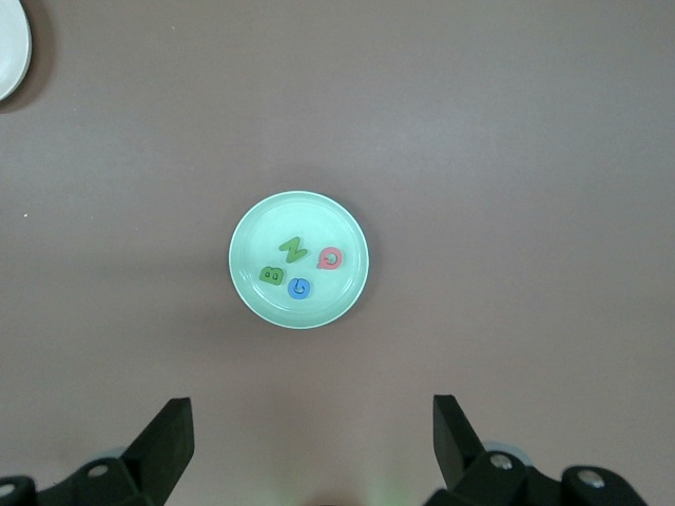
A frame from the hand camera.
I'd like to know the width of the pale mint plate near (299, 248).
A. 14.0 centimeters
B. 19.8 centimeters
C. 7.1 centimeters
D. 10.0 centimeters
B
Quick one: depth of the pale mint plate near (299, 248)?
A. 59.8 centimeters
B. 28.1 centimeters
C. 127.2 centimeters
A
